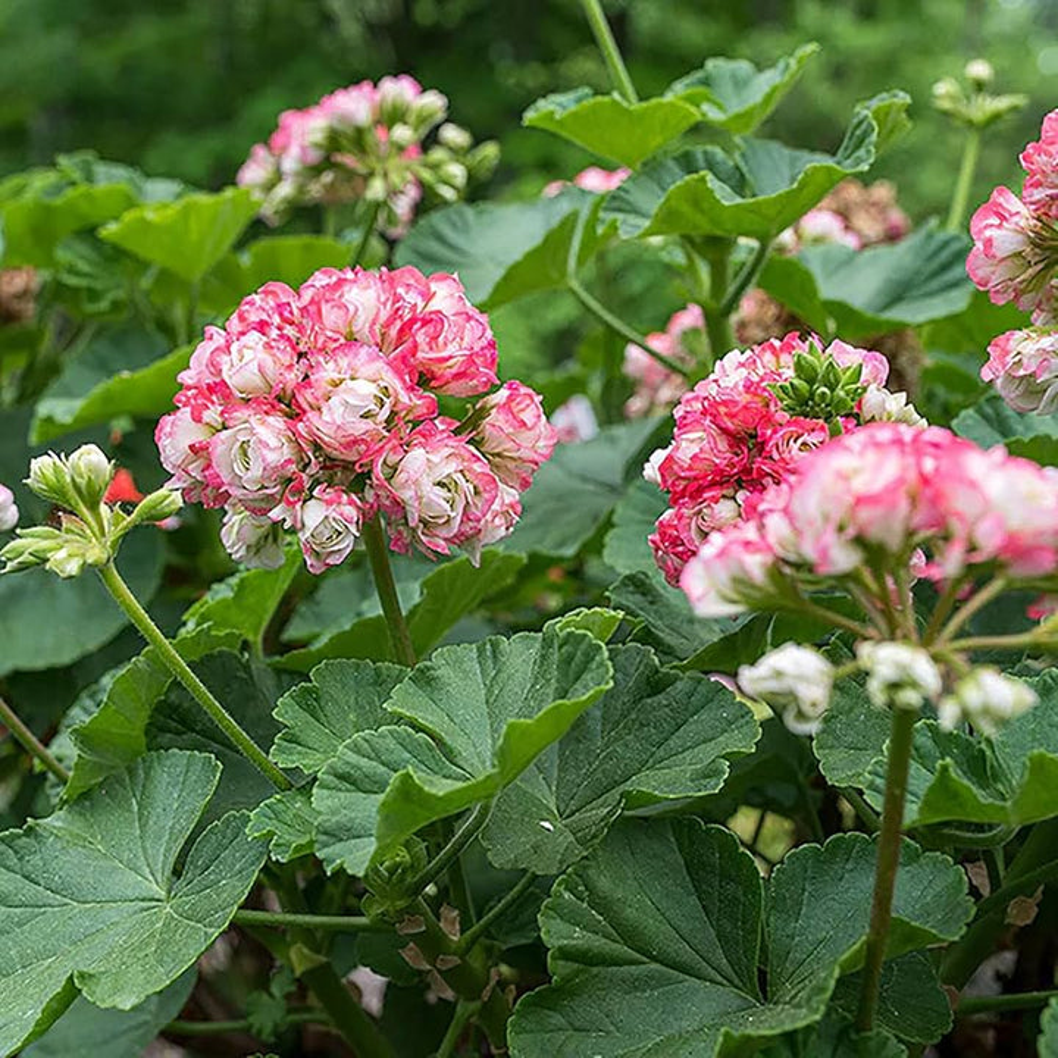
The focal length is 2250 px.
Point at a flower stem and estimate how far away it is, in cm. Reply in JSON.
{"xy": [886, 861], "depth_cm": 44.7}
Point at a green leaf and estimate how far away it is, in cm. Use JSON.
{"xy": [744, 184], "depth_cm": 70.0}
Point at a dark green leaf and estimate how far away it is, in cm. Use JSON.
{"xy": [620, 763], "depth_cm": 53.5}
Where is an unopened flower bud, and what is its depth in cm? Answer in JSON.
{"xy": [791, 685], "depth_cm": 41.2}
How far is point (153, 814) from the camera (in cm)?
54.8
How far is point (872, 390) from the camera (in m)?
0.525
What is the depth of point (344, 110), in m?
0.822
